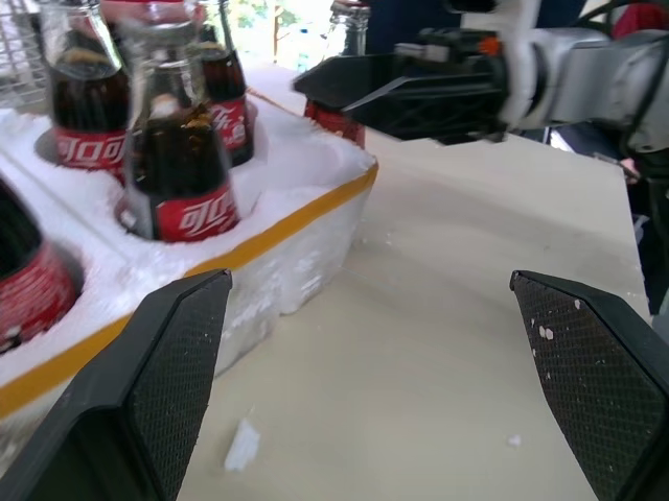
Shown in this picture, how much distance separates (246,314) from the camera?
0.232 metres

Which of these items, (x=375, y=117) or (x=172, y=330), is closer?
(x=172, y=330)

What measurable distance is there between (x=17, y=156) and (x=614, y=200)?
587 millimetres

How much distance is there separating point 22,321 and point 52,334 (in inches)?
0.49

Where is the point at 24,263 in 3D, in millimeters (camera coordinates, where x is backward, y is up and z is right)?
(-149, -4, -113)

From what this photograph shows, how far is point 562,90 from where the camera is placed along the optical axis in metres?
0.241

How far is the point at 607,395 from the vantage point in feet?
0.222

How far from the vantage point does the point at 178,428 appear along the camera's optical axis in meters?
0.070

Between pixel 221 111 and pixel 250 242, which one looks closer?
pixel 250 242

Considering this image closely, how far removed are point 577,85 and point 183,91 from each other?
220 millimetres

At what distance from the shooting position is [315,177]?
26.3 centimetres

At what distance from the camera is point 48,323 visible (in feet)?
0.519

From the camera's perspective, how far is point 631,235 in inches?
17.33

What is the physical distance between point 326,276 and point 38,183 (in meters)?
0.179

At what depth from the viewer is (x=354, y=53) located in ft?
0.969

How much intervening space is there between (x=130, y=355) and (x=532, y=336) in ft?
0.268

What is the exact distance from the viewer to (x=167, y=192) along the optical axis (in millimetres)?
189

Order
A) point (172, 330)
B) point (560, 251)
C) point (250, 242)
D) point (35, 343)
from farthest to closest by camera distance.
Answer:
1. point (560, 251)
2. point (250, 242)
3. point (35, 343)
4. point (172, 330)

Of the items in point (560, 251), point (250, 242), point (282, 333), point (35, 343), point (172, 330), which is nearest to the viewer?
point (172, 330)

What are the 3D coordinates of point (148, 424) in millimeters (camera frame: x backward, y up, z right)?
(-61, -26, -28)

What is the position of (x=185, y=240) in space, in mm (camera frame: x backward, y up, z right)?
(-201, 6, -73)

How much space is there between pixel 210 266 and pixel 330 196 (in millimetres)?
85

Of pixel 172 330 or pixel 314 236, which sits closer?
pixel 172 330
